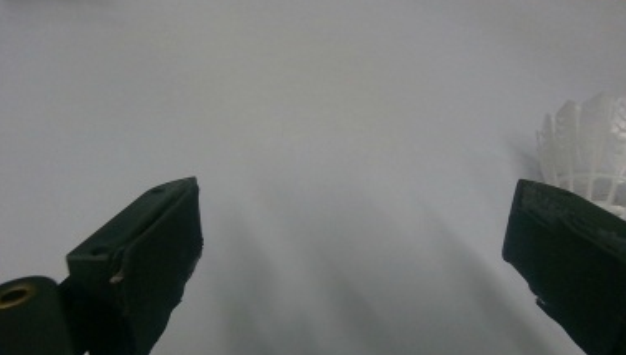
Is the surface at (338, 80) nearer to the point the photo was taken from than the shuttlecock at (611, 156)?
No

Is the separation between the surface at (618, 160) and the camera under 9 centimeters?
No

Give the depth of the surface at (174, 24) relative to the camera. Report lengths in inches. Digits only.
10.1

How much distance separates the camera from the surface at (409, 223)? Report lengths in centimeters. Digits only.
16.4

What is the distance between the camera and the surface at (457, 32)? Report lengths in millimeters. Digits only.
275

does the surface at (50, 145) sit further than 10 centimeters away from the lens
Yes

